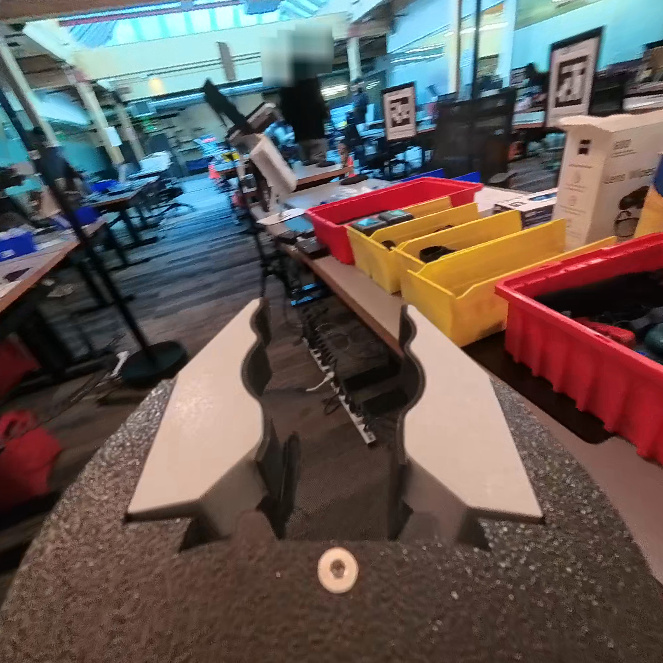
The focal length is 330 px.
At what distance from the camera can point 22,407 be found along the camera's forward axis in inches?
78.06

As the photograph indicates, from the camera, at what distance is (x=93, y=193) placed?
473.7cm

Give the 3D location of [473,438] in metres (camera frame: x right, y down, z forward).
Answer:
(0.032, 0.025, 0.075)

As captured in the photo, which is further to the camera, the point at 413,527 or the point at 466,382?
the point at 466,382

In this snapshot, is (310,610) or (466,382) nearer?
(310,610)

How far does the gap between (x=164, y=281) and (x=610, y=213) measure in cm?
364.2

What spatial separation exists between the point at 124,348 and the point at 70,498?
269.7 centimetres

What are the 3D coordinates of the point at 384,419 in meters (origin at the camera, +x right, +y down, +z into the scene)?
(0.225, 0.376, 1.386)

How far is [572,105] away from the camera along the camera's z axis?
1315 mm

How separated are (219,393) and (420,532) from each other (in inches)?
2.24

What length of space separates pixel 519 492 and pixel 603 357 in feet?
1.103

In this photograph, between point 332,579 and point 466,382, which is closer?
point 332,579

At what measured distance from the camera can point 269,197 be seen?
174.4cm

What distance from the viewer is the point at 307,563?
0.163ft

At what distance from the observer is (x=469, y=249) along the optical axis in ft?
1.737

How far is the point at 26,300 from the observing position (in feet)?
4.919

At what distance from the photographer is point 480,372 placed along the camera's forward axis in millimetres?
94

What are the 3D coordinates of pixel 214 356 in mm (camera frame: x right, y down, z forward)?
(-35, 8, 101)

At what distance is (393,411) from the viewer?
1.407 metres

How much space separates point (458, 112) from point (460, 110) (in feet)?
0.058

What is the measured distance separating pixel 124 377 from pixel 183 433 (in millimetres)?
2159
